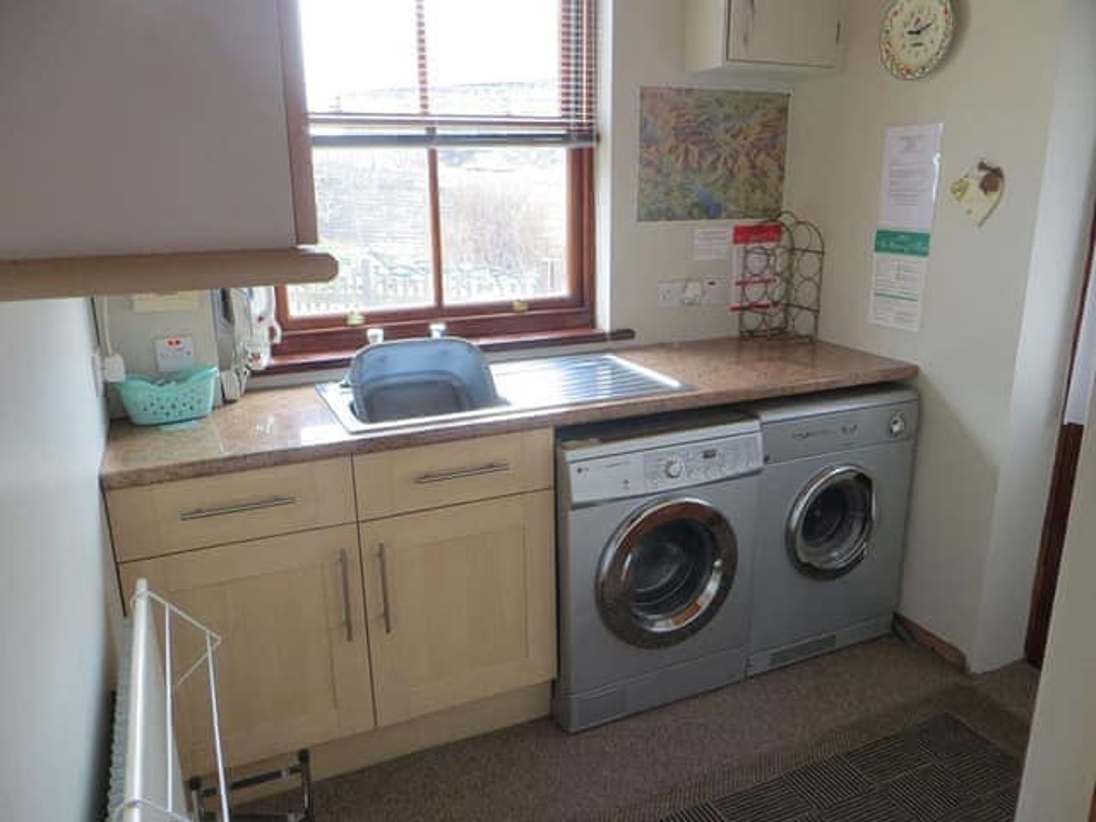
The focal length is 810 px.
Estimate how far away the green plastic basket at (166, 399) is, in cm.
199.4
